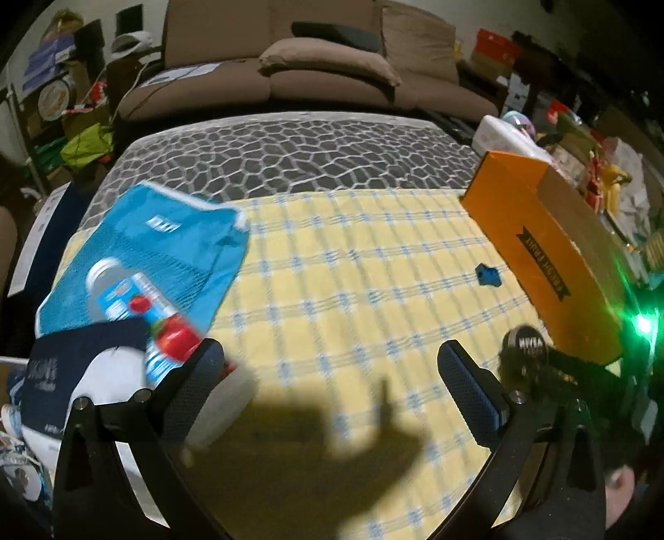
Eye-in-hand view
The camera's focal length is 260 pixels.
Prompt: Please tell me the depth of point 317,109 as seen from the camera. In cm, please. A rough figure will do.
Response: approximately 85cm

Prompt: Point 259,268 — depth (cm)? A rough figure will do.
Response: approximately 22cm

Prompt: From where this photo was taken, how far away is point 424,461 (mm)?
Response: approximately 137mm

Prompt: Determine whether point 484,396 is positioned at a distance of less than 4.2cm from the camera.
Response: no

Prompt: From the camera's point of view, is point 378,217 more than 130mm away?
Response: yes

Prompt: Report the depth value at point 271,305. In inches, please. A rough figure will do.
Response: approximately 8in

